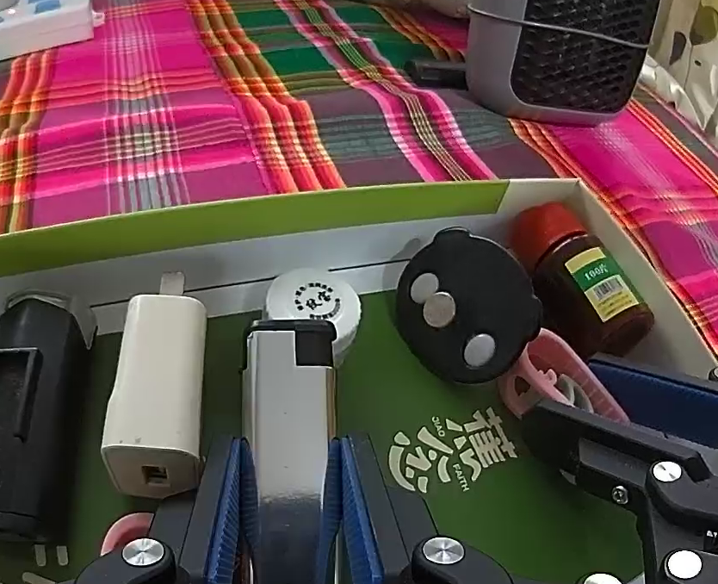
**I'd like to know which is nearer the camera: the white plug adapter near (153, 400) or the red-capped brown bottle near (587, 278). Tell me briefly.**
The white plug adapter is closest.

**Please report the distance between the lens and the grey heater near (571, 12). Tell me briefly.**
It's about 231 millimeters away.

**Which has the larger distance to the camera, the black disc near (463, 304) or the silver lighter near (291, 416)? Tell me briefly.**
My answer is the black disc.

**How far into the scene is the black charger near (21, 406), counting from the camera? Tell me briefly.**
Roughly 100 millimeters from the viewpoint.

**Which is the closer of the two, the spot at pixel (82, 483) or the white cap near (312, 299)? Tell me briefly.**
It's the spot at pixel (82, 483).

